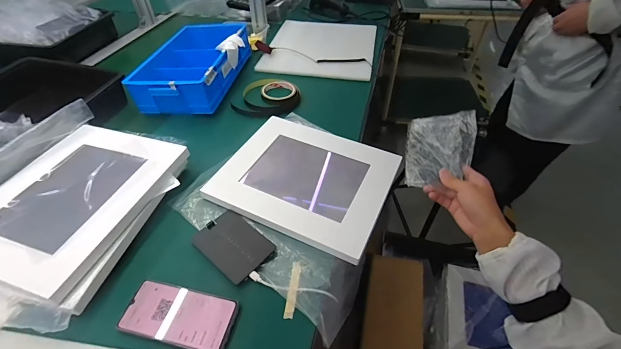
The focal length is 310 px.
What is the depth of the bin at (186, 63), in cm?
83.3
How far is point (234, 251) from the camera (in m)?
0.50
